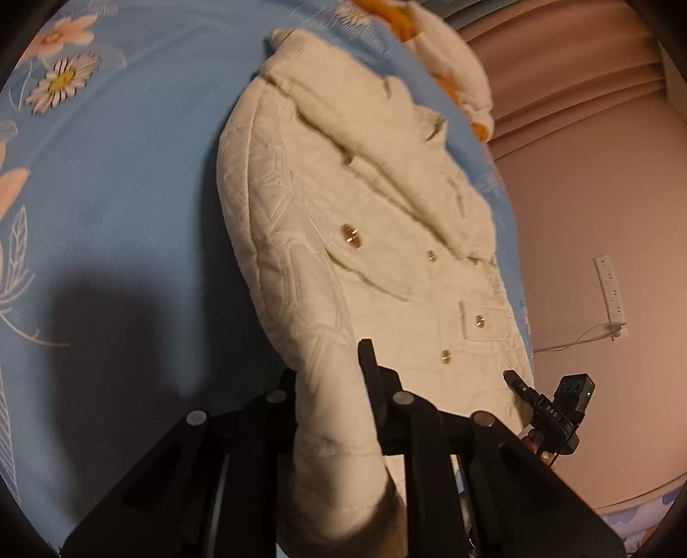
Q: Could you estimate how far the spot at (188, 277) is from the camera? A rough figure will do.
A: About 11 cm from the camera.
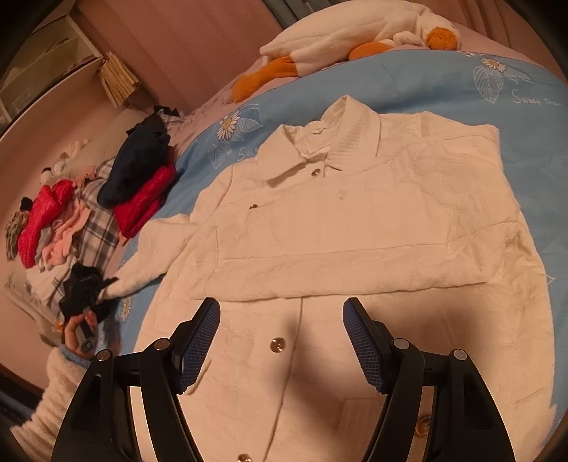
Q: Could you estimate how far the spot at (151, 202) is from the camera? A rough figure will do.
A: About 45 cm from the camera.
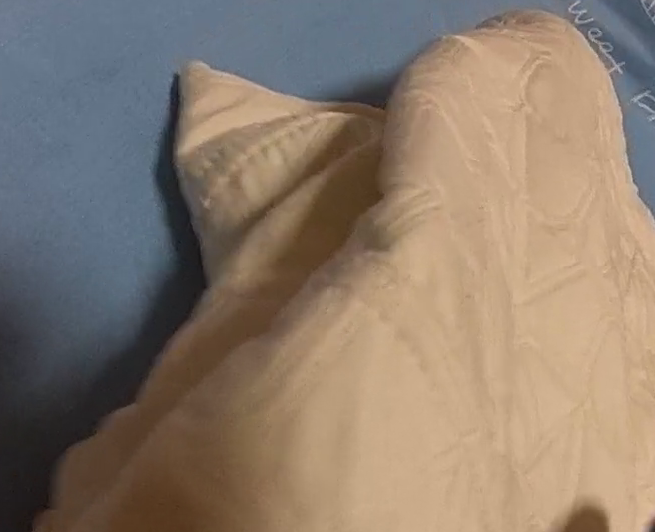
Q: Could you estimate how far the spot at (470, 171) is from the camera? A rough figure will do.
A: About 12 cm from the camera.
